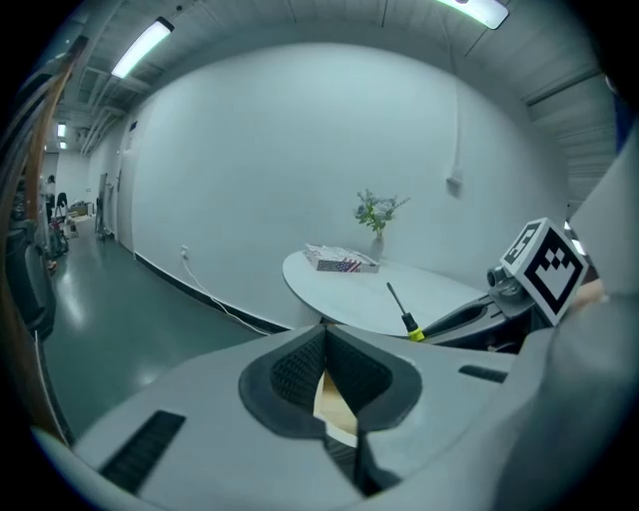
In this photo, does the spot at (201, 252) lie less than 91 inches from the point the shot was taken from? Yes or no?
yes
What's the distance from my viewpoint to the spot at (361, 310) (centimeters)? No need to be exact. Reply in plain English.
Measured from the camera, the spot at (361, 310) is 29 centimeters away.
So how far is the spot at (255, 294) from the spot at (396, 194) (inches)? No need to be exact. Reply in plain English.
The distance separating the spot at (255, 294) and the spot at (396, 194) is roughly 42 inches.
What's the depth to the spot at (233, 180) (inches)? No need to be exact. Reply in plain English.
The camera sees the spot at (233, 180) at a depth of 32 inches.
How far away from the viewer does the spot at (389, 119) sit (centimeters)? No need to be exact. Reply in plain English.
The spot at (389, 119) has a depth from the camera of 62 centimeters.
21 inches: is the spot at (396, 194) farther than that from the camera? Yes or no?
yes
